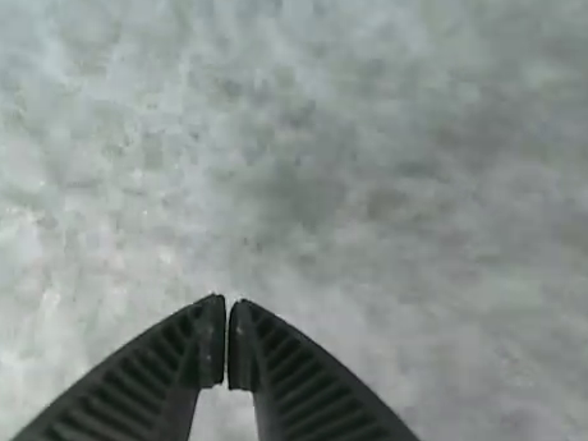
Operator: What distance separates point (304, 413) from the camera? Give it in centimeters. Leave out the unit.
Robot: 9.4
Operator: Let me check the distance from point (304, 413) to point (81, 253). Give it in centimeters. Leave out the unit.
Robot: 6.4
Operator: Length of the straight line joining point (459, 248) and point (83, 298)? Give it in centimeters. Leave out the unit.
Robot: 8.6
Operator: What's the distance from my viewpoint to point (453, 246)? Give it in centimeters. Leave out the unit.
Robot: 13.1
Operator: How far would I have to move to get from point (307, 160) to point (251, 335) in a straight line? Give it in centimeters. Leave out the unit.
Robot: 3.8
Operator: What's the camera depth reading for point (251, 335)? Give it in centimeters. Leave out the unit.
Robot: 11.2
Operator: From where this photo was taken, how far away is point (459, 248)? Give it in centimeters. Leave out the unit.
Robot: 13.1
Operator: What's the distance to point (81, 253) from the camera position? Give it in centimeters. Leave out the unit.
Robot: 12.7
